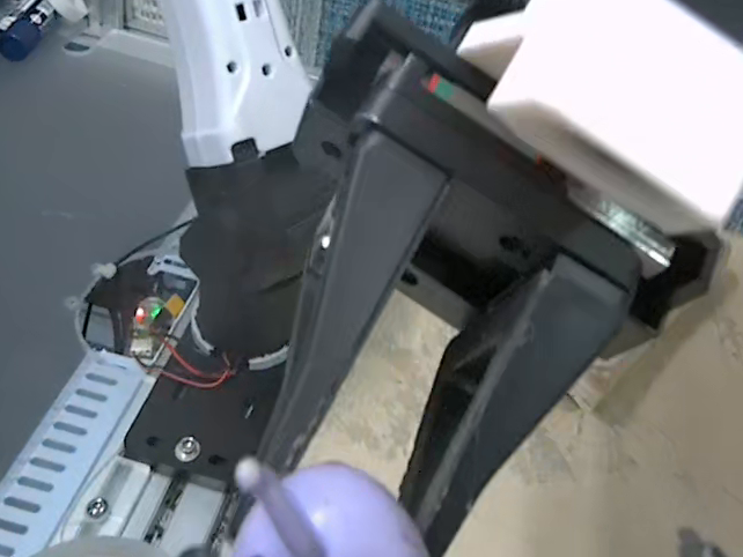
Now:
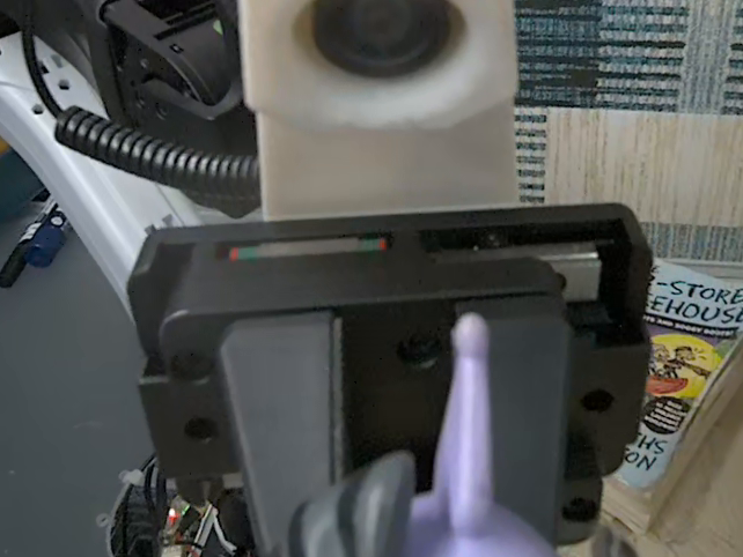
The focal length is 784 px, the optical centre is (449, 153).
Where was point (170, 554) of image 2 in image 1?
[140, 345]
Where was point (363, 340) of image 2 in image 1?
moved
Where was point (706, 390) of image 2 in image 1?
hidden
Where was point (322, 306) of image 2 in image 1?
moved
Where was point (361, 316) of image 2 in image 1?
moved
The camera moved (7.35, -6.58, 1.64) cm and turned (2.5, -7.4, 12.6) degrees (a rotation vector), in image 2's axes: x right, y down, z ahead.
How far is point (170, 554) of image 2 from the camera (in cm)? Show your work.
In image 1: (140, 345)
Lens distortion: small, but non-square pixels can throw off triangulation
Estimated depth ≈ 47.3 cm
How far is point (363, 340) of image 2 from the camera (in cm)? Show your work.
In image 1: it moved, so can't triangulate
Estimated depth ≈ 13.9 cm
